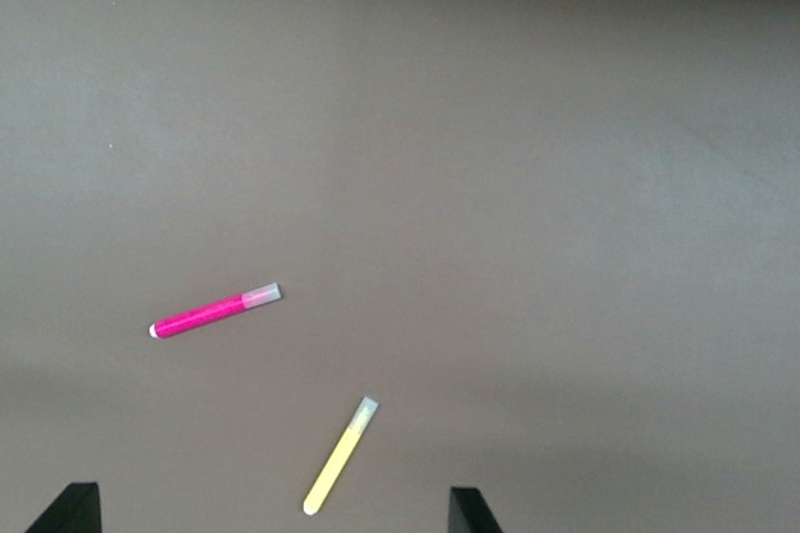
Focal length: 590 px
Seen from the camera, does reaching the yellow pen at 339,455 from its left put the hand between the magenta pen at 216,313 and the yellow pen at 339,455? yes
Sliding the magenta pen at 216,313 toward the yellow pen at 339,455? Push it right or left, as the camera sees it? right
